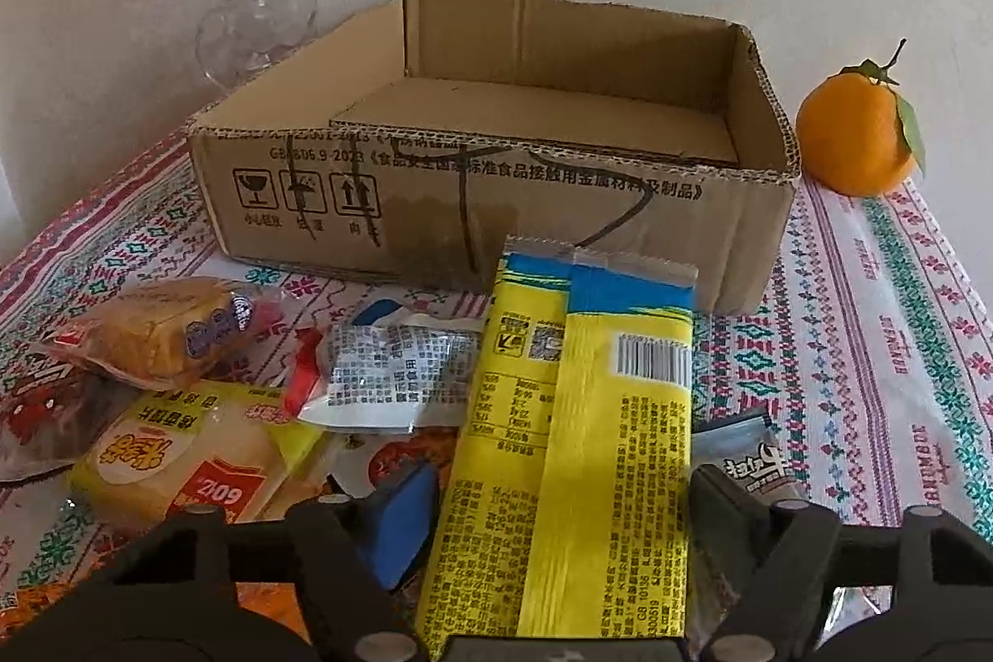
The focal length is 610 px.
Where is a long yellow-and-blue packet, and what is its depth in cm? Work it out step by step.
Location: (587, 440)
Opposite edges: (546, 450), (689, 458)
Span in pixels = √((689 - 546)² + (458 - 450)²) = 143 px
True span ≈ 3.9 cm
Distance = focal length · true span / span in pixels = 610 · 3.9 / 143 = 16.6 cm
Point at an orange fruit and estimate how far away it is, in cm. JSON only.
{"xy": [859, 135], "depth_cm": 32.7}
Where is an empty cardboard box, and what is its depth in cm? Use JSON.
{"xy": [505, 197], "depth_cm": 21.2}
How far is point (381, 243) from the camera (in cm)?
23.6
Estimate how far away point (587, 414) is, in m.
0.166
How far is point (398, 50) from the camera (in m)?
0.406
